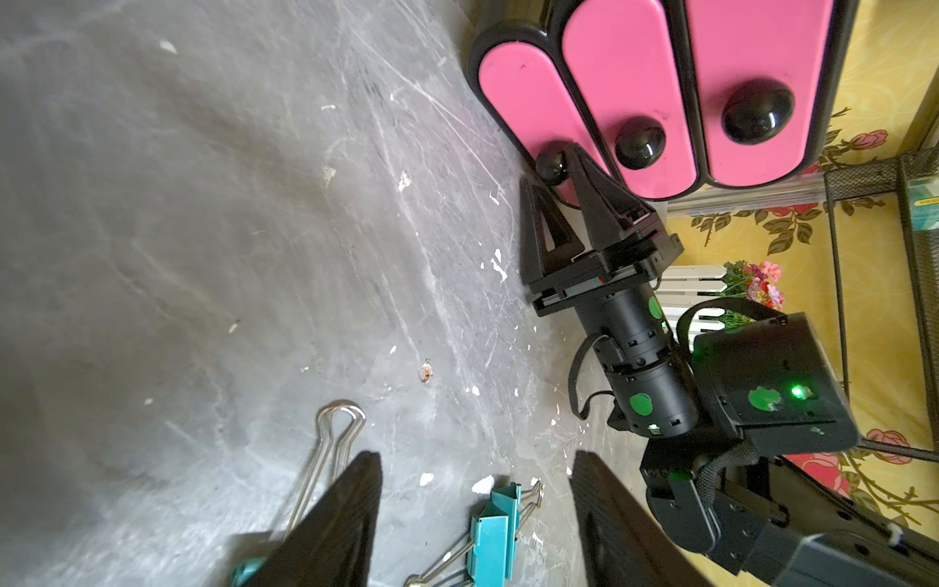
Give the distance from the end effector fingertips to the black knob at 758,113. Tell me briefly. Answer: 21.6 cm.
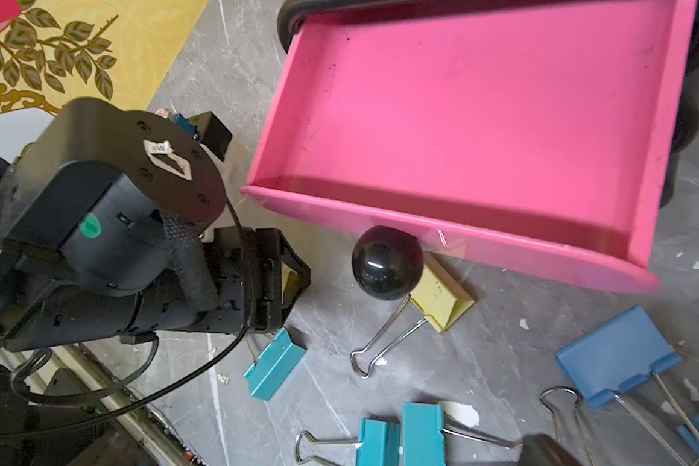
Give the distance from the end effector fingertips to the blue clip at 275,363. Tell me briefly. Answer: 23.5 cm.
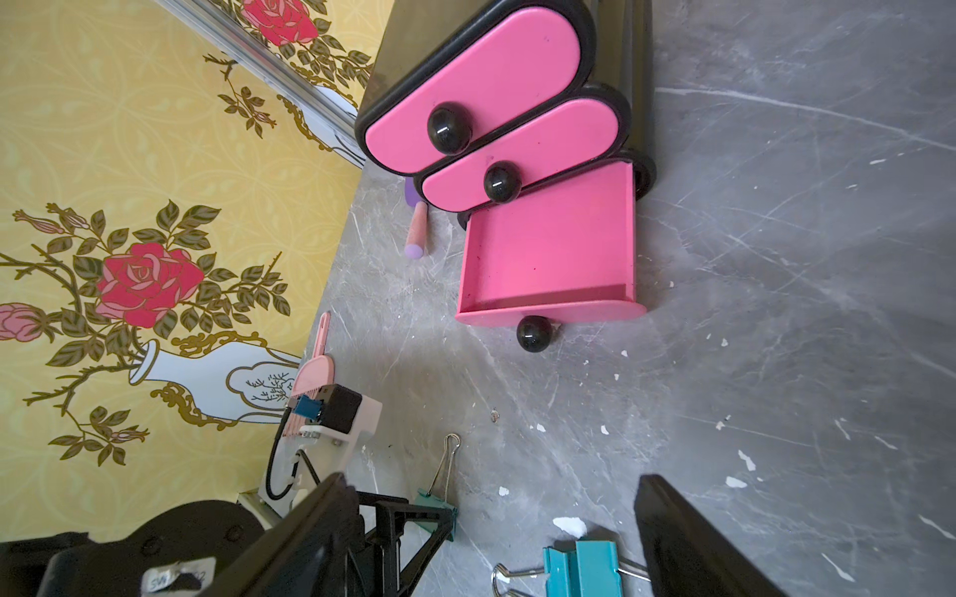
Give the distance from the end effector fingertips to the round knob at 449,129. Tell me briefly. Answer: 20.0 cm.
